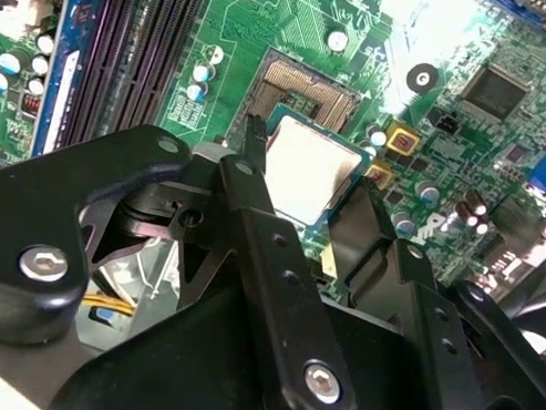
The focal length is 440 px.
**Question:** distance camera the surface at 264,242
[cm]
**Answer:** 8.5 cm

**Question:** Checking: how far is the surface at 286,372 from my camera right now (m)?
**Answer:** 0.062 m

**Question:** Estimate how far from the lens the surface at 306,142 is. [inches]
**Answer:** 5.7 in

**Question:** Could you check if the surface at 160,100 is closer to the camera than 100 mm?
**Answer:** no

